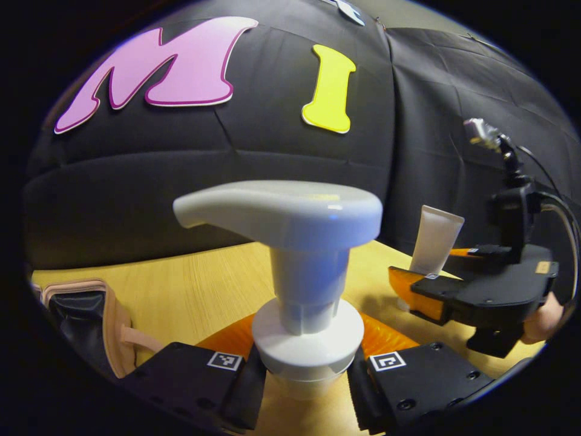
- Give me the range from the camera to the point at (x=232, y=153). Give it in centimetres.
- About 32.5 centimetres
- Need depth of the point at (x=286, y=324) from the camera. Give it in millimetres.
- About 74 millimetres
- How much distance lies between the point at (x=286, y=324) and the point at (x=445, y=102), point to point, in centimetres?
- About 88.2 centimetres
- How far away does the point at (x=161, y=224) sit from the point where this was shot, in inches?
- About 12.4 inches
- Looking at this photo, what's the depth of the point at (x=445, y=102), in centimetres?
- About 42.5 centimetres
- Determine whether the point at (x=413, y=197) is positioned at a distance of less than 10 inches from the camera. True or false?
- False
